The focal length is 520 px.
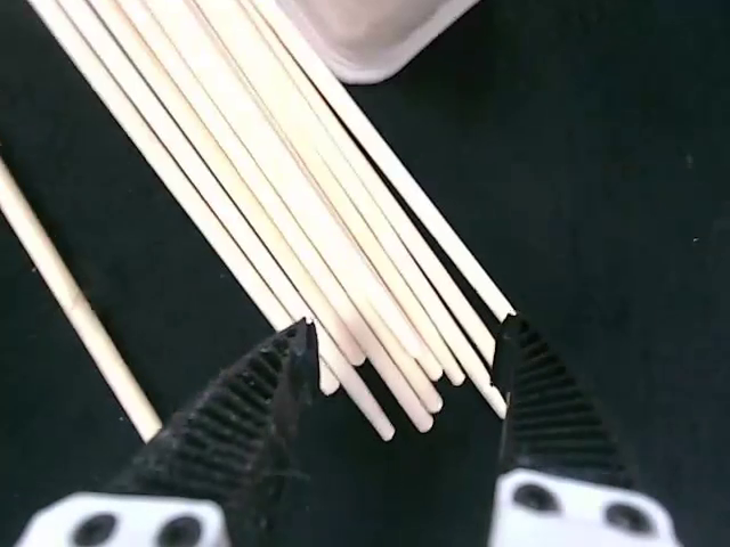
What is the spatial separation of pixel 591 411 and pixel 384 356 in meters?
0.076

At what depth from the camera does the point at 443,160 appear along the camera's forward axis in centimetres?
16.1

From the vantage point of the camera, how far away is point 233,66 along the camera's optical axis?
14.4 centimetres

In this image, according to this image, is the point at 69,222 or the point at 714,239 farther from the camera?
the point at 714,239

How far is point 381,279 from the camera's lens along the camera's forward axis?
0.160 meters

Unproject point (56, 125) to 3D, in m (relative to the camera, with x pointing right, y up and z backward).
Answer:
(-0.080, 0.038, -0.138)

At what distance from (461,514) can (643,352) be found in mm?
85

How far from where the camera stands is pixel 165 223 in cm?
14.6

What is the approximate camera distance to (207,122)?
0.143m

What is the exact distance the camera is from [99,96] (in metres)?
0.139

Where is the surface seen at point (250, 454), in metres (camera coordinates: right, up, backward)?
(-0.019, -0.032, -0.090)

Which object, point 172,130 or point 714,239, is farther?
point 714,239

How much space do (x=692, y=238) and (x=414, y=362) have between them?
0.110m

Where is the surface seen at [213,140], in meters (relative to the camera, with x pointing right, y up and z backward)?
(-0.040, 0.035, -0.145)

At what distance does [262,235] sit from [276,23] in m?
0.059

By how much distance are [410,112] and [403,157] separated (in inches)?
0.54

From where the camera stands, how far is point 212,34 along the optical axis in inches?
5.57

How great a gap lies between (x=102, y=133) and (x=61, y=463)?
9.3 centimetres

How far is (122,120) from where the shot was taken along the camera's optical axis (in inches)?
5.50

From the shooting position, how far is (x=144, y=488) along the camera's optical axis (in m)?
0.081

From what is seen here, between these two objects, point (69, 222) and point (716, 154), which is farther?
point (716, 154)
